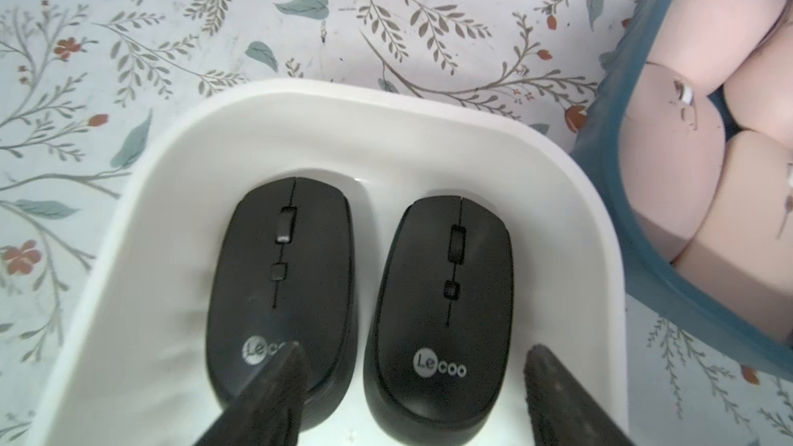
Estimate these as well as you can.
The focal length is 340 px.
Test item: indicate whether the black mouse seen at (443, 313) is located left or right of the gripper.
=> Right.
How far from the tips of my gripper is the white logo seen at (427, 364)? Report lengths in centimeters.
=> The white logo seen at (427, 364) is 4.7 cm away.
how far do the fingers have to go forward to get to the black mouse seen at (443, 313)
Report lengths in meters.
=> Approx. 0.042 m.
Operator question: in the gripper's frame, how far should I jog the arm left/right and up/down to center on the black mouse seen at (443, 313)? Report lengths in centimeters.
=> The sideways and vertical offset from the gripper's axis to the black mouse seen at (443, 313) is 1.2 cm to the right and 2.6 cm down.
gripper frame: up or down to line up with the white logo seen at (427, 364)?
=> To aim directly at the white logo seen at (427, 364), the end effector must shift, in its own frame, down.
